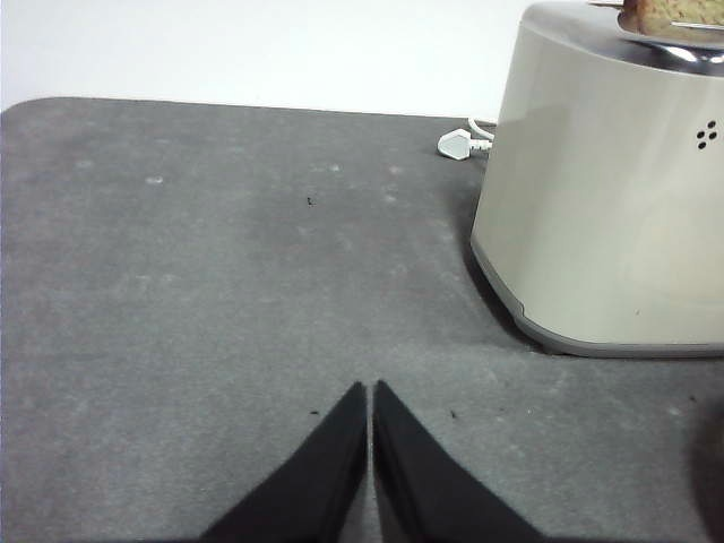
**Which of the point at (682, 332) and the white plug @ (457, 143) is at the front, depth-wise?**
the point at (682, 332)

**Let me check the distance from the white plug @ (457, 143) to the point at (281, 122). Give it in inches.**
~8.9 inches

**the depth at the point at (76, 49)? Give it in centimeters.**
~63.1 centimeters

